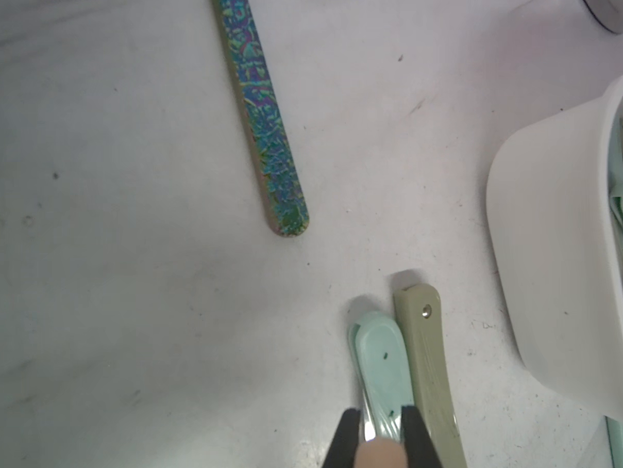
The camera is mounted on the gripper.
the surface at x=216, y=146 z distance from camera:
12.1 cm.
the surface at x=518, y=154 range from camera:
15.2 cm.
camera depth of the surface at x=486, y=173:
17.5 cm.
